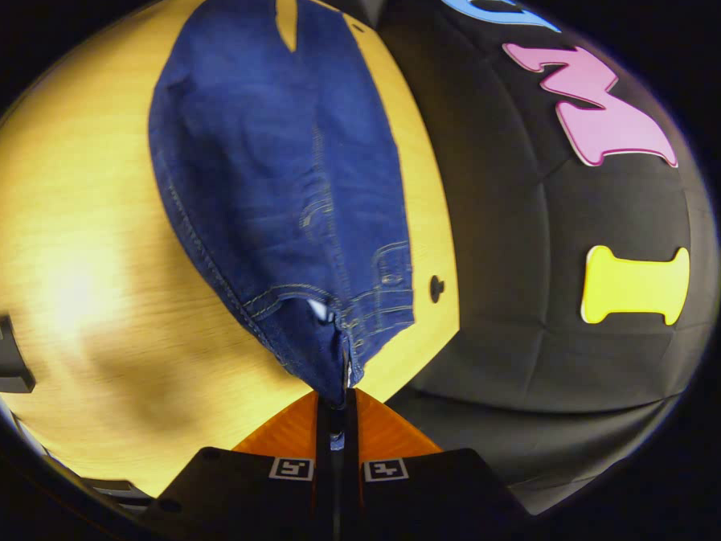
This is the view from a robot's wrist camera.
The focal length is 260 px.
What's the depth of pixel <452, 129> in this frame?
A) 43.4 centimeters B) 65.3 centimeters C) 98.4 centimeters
A) 43.4 centimeters
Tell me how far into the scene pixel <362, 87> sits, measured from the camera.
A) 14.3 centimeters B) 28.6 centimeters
B) 28.6 centimeters
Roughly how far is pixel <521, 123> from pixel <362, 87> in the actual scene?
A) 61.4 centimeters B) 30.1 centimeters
B) 30.1 centimeters
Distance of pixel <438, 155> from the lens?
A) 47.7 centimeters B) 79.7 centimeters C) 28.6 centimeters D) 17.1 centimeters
A) 47.7 centimeters
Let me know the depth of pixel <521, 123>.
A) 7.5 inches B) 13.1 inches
B) 13.1 inches
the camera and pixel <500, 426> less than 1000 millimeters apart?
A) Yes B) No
A) Yes
